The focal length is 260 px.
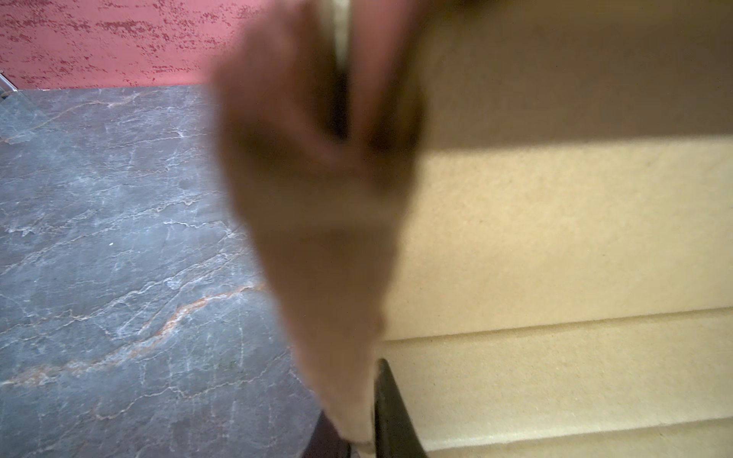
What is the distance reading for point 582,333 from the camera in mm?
155

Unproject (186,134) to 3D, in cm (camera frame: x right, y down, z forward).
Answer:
(-18.6, -9.1, 27.0)

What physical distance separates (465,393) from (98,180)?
0.34m

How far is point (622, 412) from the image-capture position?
0.447 ft

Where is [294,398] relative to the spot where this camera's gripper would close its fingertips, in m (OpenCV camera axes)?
(-0.038, 0.039, 0.051)

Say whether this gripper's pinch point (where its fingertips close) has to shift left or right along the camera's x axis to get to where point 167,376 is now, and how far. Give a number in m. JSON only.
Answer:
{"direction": "left", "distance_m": 0.115}

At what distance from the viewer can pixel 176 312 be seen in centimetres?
17.2

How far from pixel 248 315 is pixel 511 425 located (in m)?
0.16

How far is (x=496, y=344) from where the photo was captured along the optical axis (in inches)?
6.03

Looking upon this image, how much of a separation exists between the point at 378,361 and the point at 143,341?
16.0 cm

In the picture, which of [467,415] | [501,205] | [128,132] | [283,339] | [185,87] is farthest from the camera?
[185,87]

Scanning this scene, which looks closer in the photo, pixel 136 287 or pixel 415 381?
pixel 415 381

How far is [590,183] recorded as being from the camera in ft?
0.22

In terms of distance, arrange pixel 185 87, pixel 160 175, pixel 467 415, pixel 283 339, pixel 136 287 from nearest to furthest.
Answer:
pixel 467 415, pixel 283 339, pixel 136 287, pixel 160 175, pixel 185 87

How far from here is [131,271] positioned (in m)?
0.19

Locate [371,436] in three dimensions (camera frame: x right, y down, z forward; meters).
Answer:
(0.002, 0.050, 0.065)

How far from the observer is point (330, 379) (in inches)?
3.40

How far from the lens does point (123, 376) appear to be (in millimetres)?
153

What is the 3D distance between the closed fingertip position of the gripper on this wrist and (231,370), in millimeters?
101

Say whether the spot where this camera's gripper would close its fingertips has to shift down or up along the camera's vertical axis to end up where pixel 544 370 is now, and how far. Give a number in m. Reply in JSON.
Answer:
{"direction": "down", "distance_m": 0.025}

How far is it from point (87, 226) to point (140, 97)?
0.592 feet

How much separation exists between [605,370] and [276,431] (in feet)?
0.61

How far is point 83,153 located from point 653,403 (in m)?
0.48

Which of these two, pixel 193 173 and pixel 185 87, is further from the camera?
pixel 185 87

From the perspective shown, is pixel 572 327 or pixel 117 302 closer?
pixel 572 327

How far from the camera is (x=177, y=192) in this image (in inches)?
9.00

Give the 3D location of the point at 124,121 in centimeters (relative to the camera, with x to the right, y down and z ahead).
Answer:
(-26.5, -11.0, 28.6)
